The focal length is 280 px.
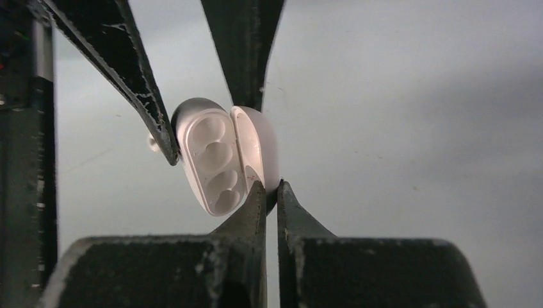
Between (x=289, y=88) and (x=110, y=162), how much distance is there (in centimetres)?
25.4

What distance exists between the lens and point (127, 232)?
1.125 ft

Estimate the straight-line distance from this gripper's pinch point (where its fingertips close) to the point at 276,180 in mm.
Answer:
18

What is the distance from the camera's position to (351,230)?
0.340m

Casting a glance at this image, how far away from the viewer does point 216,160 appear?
0.130 m

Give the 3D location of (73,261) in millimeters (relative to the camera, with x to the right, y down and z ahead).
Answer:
(-25, 13, 34)

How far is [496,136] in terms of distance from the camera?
358 millimetres

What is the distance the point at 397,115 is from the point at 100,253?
15.11 inches

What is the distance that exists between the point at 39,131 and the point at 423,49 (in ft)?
1.746

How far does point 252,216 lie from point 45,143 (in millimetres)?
401

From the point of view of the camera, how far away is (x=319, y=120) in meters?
0.363

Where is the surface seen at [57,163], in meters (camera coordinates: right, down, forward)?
(-0.283, 0.011, 0.358)

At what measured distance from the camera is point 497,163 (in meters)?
0.352

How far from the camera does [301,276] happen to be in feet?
0.116

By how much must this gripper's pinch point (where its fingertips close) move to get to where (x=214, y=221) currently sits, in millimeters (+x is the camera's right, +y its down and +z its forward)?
(-74, 65, 195)

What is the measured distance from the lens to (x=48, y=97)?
374mm

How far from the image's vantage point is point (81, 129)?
365mm

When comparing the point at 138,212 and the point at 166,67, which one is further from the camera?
the point at 166,67

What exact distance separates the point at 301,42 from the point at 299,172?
180mm

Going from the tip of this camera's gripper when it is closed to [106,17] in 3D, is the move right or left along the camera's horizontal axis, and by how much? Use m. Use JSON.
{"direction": "left", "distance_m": 0.044}

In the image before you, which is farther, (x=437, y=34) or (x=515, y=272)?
(x=437, y=34)

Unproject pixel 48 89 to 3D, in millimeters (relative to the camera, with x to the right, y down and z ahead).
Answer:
(-310, -90, 376)

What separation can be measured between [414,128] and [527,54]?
194 mm

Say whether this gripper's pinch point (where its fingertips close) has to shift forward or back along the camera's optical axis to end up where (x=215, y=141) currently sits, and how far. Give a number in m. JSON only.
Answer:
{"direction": "back", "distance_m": 0.025}
